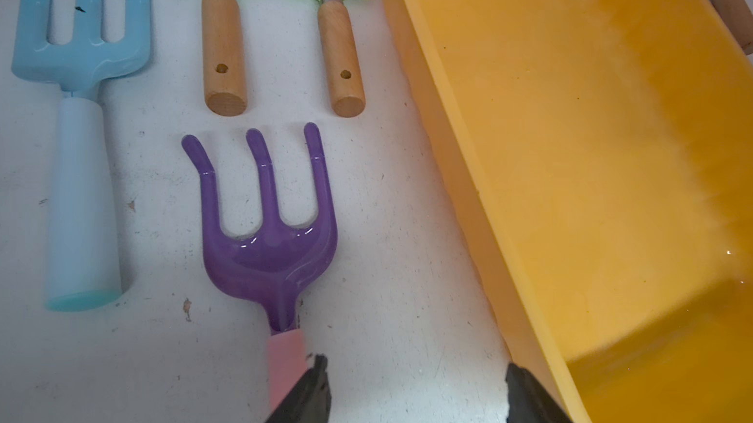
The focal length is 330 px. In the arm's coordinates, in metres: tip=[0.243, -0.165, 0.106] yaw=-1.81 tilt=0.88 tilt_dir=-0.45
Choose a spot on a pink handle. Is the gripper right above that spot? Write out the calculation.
Pink handle: at (285, 344)
Where the gripper would land: (372, 368)
Offset right in the image ≈ -0.045 m
Offset up in the image ≈ 0.012 m
Image right, in the arm's axes = (cos(yaw), sin(yaw)) = (cos(-1.81), sin(-1.81)) = (-0.237, -0.972)
Image up, in the arm's axes = (-sin(yaw), cos(yaw)) = (0.972, -0.237)
Move = offset right * image right + offset up * image up = -0.045 * (-0.237, -0.972) + 0.012 * (0.972, -0.237) = (0.022, 0.041) m
Goal = tip + move = (0.243, -0.165) + (0.022, 0.041) = (0.265, -0.124) m
Distance to move = sqrt(0.022^2 + 0.041^2) = 0.047 m
Lined up (within 0.02 m)? 0.047 >= 0.02, so no
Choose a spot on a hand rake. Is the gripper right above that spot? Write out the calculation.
Hand rake: at (85, 283)
Where the gripper would land: (372, 368)
Offset right in the image ≈ -0.132 m
Offset up in the image ≈ 0.036 m
Image right, in the arm's axes = (cos(yaw), sin(yaw)) = (cos(-1.81), sin(-1.81)) = (-0.237, -0.972)
Image up, in the arm's axes = (-sin(yaw), cos(yaw)) = (0.972, -0.237)
Move = offset right * image right + offset up * image up = -0.132 * (-0.237, -0.972) + 0.036 * (0.972, -0.237) = (0.066, 0.120) m
Goal = tip + move = (0.243, -0.165) + (0.066, 0.120) = (0.309, -0.045) m
Distance to move = sqrt(0.066^2 + 0.120^2) = 0.137 m
Lined up (within 0.02 m)? 0.137 >= 0.02, so no
